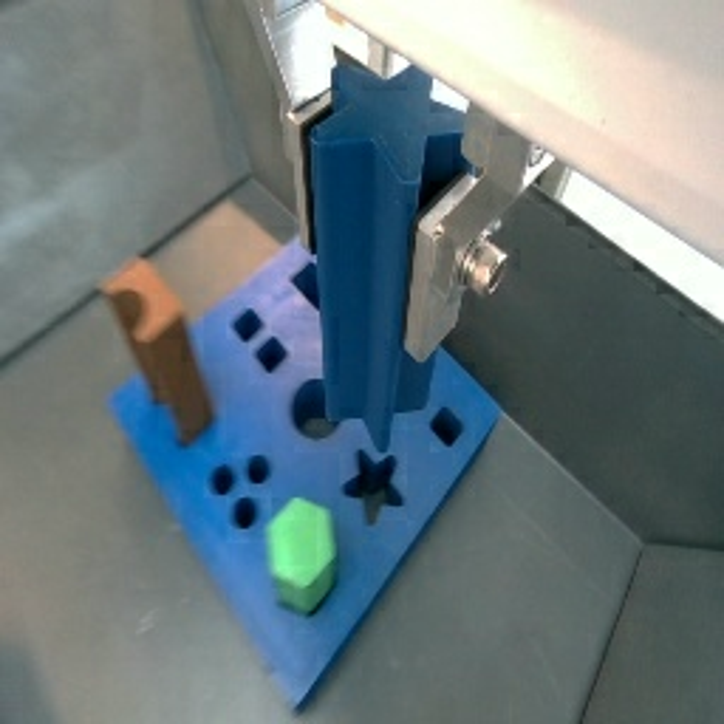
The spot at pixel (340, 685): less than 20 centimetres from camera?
Nope.
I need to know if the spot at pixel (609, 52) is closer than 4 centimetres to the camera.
Nope.
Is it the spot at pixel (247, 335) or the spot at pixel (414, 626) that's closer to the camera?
The spot at pixel (414, 626).
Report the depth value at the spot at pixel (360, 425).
About 35.2 centimetres.
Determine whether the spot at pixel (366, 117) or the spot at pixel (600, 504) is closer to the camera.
The spot at pixel (366, 117).
